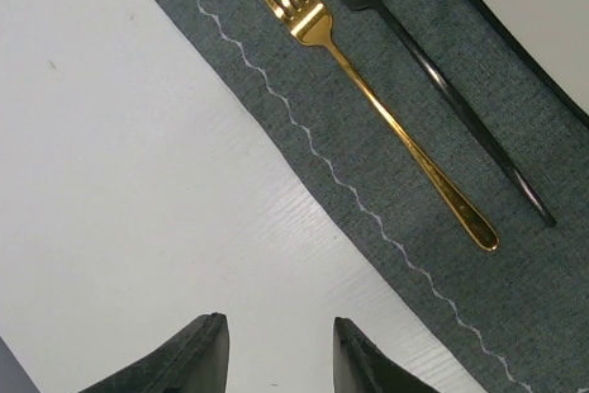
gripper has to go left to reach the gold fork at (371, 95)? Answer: No.
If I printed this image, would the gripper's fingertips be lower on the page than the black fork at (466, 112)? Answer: Yes.
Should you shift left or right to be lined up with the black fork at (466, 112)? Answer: Right.
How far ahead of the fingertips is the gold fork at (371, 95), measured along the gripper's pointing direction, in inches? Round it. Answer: 7 in.
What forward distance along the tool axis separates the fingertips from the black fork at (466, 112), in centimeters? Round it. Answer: 15 cm.
